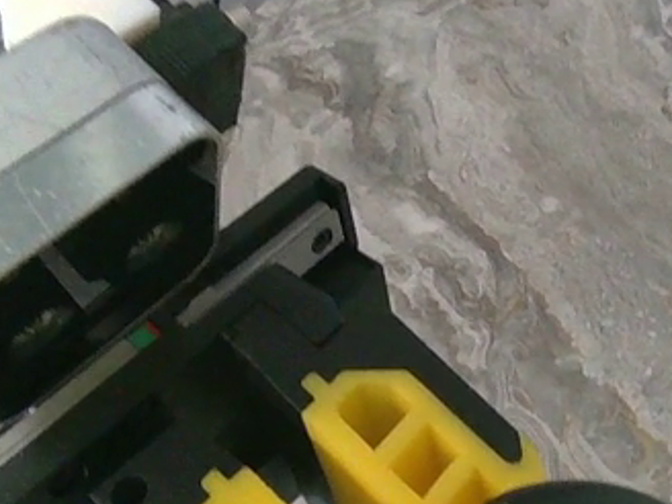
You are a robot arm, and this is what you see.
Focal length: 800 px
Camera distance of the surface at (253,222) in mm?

around 165 mm

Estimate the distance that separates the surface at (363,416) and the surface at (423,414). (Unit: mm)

around 11 mm

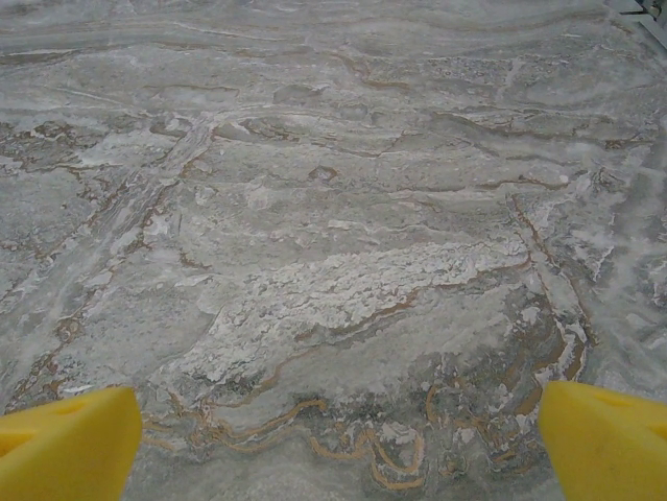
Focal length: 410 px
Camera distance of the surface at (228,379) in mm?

around 153 mm

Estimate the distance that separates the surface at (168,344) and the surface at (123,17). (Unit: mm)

around 318 mm

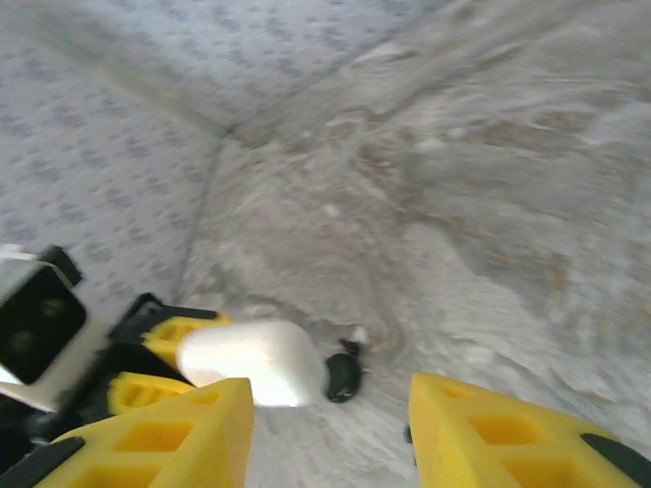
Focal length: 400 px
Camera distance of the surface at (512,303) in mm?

around 314 mm

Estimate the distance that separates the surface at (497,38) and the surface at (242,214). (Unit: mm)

around 482 mm

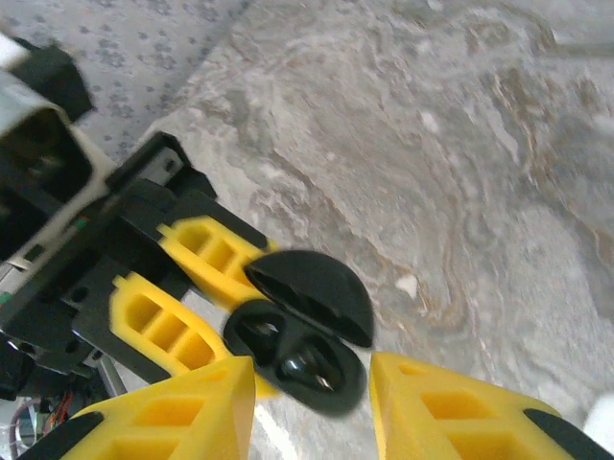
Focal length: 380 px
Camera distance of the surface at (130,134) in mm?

around 689 mm

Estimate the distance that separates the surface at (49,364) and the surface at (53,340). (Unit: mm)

around 13 mm

